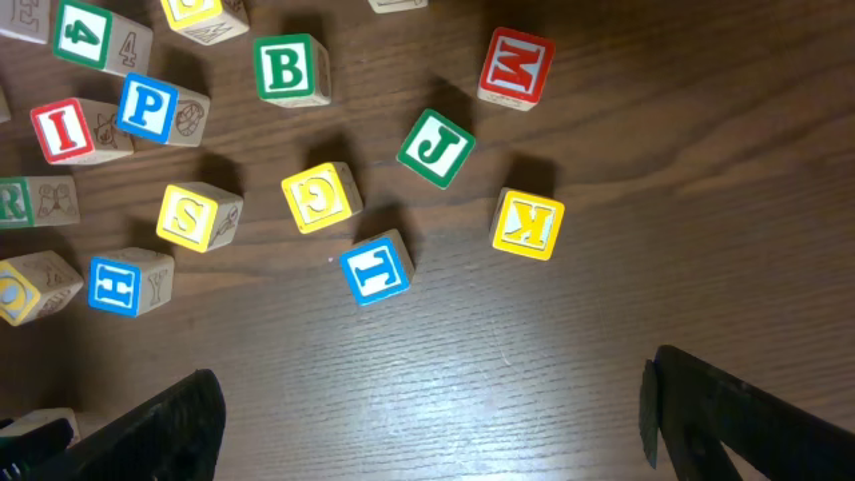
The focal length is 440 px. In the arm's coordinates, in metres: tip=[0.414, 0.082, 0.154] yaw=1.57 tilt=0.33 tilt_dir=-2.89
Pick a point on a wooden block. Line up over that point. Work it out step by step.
Wooden block: pixel (40, 281)
Spot straight below the gripper: (448, 268)
Error right in the image ≈ -0.239 m
Error up in the image ≈ -0.008 m
Image right, in the arm's axes = (cos(yaw), sin(yaw)) = (cos(1.57), sin(1.57)) = (0.001, 1.000)
Image up, in the arm's axes = (-sin(yaw), cos(yaw)) = (-1.000, 0.001)
Move = error right · image right + error up · image up = -0.239 · (0.001, 1.000) + (-0.008) · (-1.000, 0.001) = (0.008, -0.239) m
New position = tip + move = (0.414, 0.082) + (0.008, -0.239) = (0.422, -0.157) m
Length of the move = √(0.008² + (-0.239)²) = 0.239 m
Lined up already (within 0.02 m)? 0.239 ≥ 0.02, so no
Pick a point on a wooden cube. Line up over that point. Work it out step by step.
Wooden cube: pixel (201, 211)
Spot straight below the gripper: (448, 268)
Error right in the image ≈ -0.132 m
Error up in the image ≈ 0.034 m
Image right, in the arm's axes = (cos(yaw), sin(yaw)) = (cos(1.57), sin(1.57)) = (0.001, 1.000)
Image up, in the arm's axes = (-sin(yaw), cos(yaw)) = (-1.000, 0.001)
Move = error right · image right + error up · image up = -0.132 · (0.001, 1.000) + 0.034 · (-1.000, 0.001) = (-0.034, -0.132) m
New position = tip + move = (0.414, 0.082) + (-0.034, -0.132) = (0.380, -0.050) m
Length of the move = √((-0.034)² + (-0.132)²) = 0.136 m
Lined up already (within 0.02 m)? 0.136 ≥ 0.02, so no
